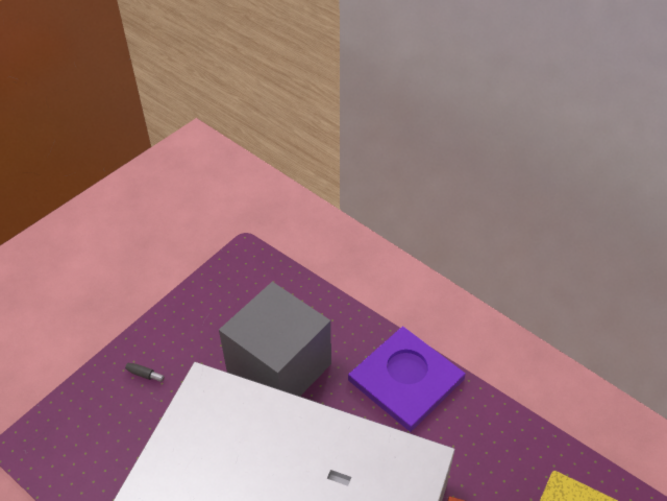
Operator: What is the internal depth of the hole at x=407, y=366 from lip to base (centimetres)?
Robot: ~0.5 centimeters
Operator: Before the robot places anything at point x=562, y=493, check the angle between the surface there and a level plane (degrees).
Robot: ~0°
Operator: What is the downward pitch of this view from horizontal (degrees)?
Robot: ~49°
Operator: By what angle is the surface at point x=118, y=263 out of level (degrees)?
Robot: ~0°
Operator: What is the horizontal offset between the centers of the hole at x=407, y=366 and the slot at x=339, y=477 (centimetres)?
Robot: ~13.1 centimeters
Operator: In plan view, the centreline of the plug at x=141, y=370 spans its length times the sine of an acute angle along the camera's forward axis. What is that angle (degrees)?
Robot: ~22°
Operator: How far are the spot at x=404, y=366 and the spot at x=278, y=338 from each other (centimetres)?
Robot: ~11.5 centimeters
